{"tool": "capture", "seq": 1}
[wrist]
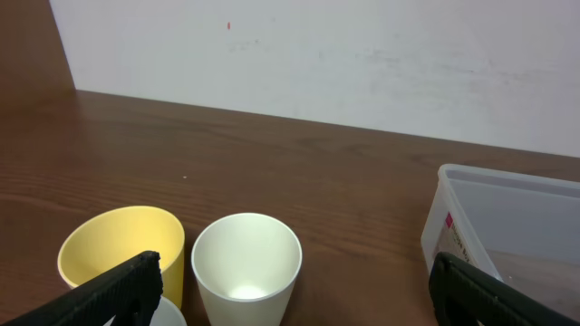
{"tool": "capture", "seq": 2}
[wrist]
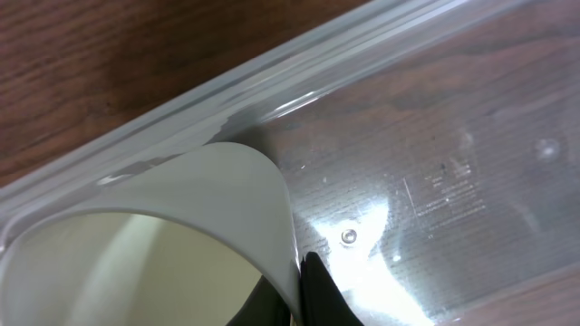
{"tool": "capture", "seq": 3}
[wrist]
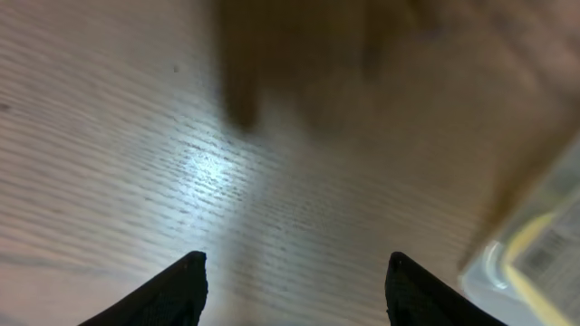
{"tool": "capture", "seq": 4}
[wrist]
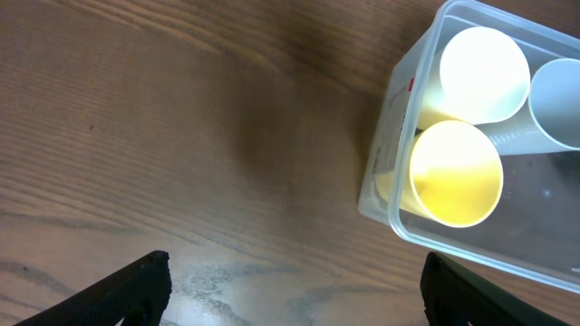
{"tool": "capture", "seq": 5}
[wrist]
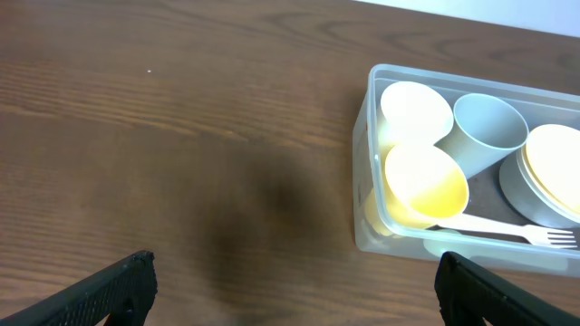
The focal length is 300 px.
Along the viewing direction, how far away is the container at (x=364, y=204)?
10.9in
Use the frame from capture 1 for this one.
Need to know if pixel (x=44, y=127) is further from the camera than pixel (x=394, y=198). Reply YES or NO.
YES
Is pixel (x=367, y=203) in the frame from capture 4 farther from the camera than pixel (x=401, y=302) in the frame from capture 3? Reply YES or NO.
YES
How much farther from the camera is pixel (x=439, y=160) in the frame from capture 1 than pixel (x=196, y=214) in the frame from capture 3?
14.4in
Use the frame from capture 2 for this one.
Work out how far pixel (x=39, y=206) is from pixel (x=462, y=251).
9.8in
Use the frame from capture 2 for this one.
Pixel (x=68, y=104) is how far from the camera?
6.1in
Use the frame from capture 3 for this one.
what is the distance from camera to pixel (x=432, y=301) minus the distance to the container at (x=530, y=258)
-4.2in
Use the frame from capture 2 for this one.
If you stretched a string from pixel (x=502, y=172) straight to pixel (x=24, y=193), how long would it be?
10.7in
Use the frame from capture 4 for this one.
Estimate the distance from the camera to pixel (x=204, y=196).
10.7in
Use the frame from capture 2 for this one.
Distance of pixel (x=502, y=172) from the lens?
6.6in
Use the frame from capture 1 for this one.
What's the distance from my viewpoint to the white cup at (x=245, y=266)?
10.0in
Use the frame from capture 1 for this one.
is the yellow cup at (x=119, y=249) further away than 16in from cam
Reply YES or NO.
NO
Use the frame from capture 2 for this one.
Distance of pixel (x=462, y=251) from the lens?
7.0in
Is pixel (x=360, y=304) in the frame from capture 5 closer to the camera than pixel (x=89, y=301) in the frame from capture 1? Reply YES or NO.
NO
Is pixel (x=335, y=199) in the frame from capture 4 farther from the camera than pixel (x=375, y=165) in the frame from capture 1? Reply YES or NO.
NO
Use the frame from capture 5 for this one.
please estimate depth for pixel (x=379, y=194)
9.0in
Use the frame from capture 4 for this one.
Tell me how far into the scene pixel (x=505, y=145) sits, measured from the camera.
10.8in
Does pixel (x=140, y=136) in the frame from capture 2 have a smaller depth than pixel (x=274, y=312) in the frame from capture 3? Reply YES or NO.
YES
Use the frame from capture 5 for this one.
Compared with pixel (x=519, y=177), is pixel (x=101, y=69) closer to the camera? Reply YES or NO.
NO
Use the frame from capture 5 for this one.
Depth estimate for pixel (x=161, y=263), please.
10.8in
